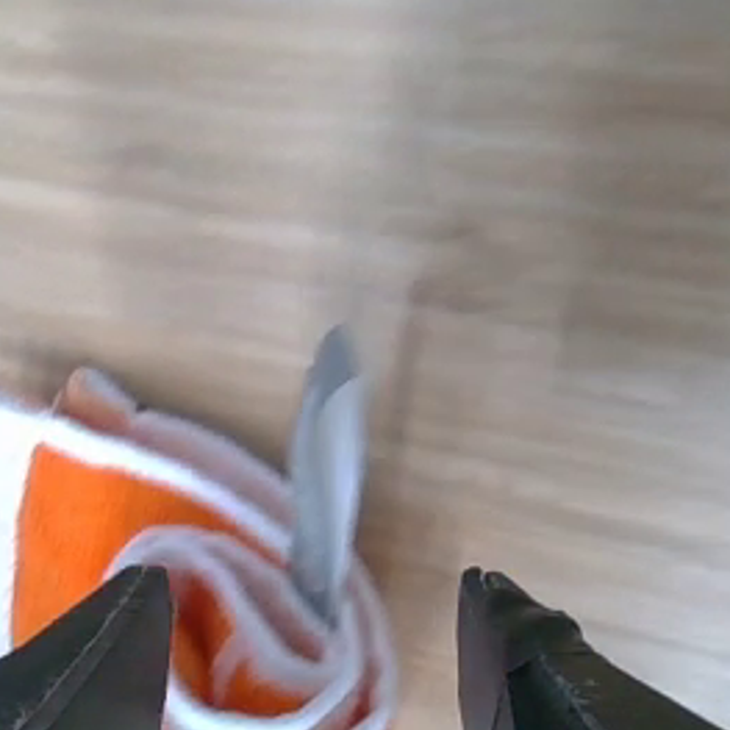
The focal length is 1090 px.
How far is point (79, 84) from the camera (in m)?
0.183
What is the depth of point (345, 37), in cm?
15.8
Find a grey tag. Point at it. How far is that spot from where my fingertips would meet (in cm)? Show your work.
Where the fingertips would meet: pixel (308, 588), depth ~ 14.9 cm
Grey tag: pixel (328, 451), depth ~ 19.2 cm
Ahead = object depth - fingertip depth = 19.2 - 14.9 = 4.3 cm
Right of the fingertips ~ 0.3 cm
Down from the fingertips ~ -1.9 cm
Total distance = sqrt(ahead**2 + right**2 + down**2) = sqrt(4.3**2 + 0.3**2 + (-1.9)**2) = 4.7 cm
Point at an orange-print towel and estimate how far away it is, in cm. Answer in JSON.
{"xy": [92, 487], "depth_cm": 21.6}
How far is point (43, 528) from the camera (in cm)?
22.6
